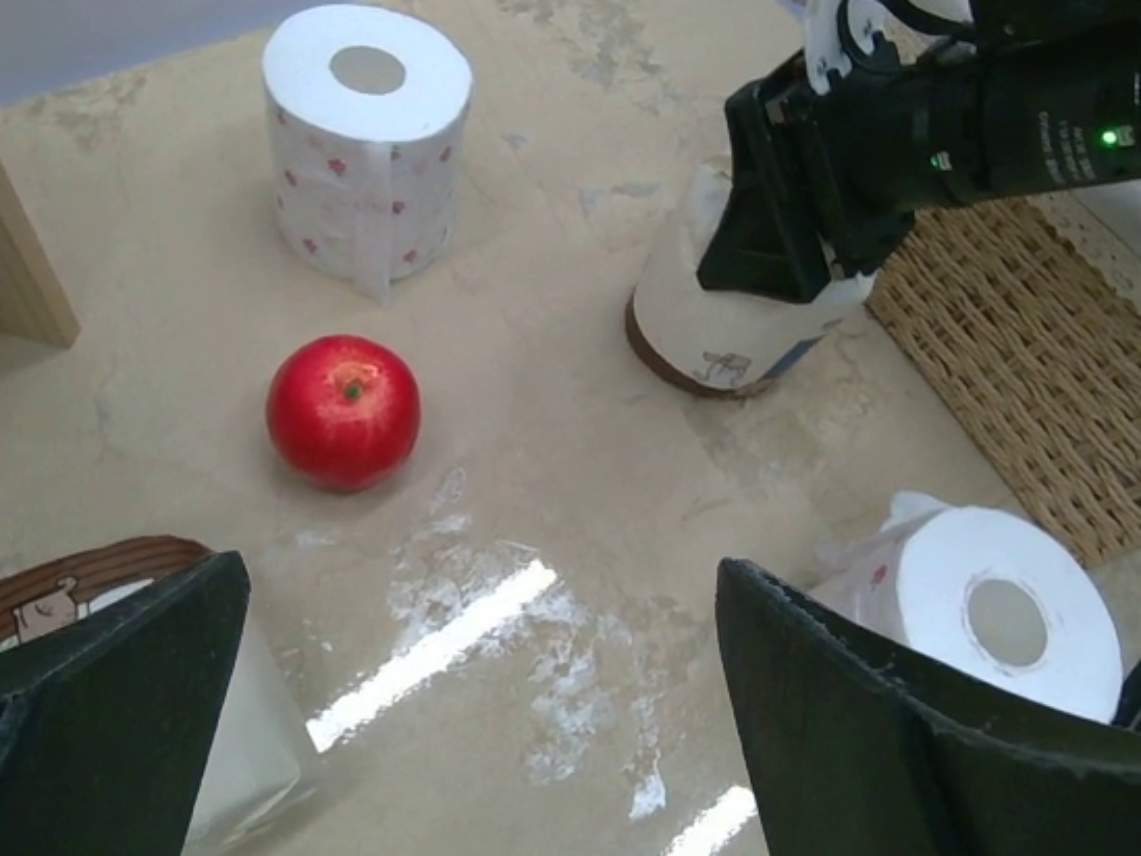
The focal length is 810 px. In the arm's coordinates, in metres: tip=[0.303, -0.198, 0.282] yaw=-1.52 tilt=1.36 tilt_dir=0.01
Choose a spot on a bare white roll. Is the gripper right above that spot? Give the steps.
Bare white roll: at (969, 586)
Spot straight below the gripper: (401, 771)
Error right in the image: about 0.237 m
Error up in the image: about 0.065 m
Image right, in the arm's axes = (cos(yaw), sin(yaw)) = (cos(-1.52), sin(-1.52)) = (0.051, -0.999)
Image up, in the arm's axes = (-sin(yaw), cos(yaw)) = (0.999, 0.051)
Move = error right * image right + error up * image up = 0.237 * (0.051, -0.999) + 0.065 * (0.999, 0.051) = (0.077, -0.233) m
New position = tip + move = (0.303, -0.198) + (0.077, -0.233) = (0.380, -0.431) m
Distance to move = sqrt(0.077^2 + (-0.233)^2) = 0.245 m
Lined up (within 0.02 m)? 0.245 >= 0.02, so no
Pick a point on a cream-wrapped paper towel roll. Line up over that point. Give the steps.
Cream-wrapped paper towel roll: at (368, 88)
Spot straight below the gripper: (401, 771)
Error right in the image: about -0.045 m
Error up in the image: about 0.323 m
Image right, in the arm's axes = (cos(yaw), sin(yaw)) = (cos(-1.52), sin(-1.52)) = (0.051, -0.999)
Image up, in the arm's axes = (-sin(yaw), cos(yaw)) = (0.999, 0.051)
Move = error right * image right + error up * image up = -0.045 * (0.051, -0.999) + 0.323 * (0.999, 0.051) = (0.320, 0.061) m
New position = tip + move = (0.303, -0.198) + (0.320, 0.061) = (0.623, -0.137) m
Distance to move = sqrt(0.320^2 + 0.061^2) = 0.326 m
Lined up before moving (within 0.02 m)? 0.326 >= 0.02, so no
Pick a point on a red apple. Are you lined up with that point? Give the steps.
Red apple: at (346, 399)
Spot straight below the gripper: (401, 771)
Error right in the image: about -0.040 m
Error up in the image: about 0.154 m
Image right, in the arm's axes = (cos(yaw), sin(yaw)) = (cos(-1.52), sin(-1.52)) = (0.051, -0.999)
Image up, in the arm's axes = (-sin(yaw), cos(yaw)) = (0.999, 0.051)
Move = error right * image right + error up * image up = -0.040 * (0.051, -0.999) + 0.154 * (0.999, 0.051) = (0.152, 0.048) m
New position = tip + move = (0.303, -0.198) + (0.152, 0.048) = (0.455, -0.150) m
Distance to move = sqrt(0.152^2 + 0.048^2) = 0.159 m
Lined up (within 0.02 m)? 0.159 >= 0.02, so no
